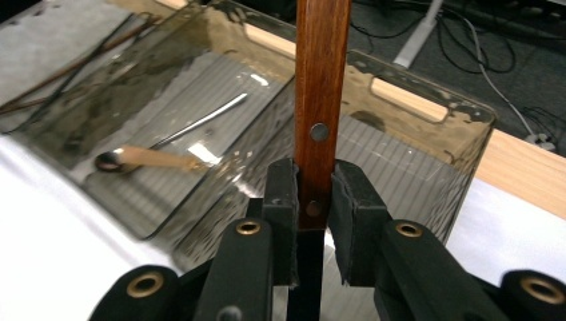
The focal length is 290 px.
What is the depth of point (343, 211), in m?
0.079
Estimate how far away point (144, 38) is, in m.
0.319
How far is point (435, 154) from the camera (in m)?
0.322
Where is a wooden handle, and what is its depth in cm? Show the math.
Position in the image: (323, 15)
Edge pixels: (295, 112), (338, 115)
Size in the image = √((338 − 295)² + (115 − 112)²) = 43 px
Real size ≈ 1.2 cm
Distance from the camera = focal length × real size ÷ size in the image = 290 × 1.2 ÷ 43 = 8.1 cm
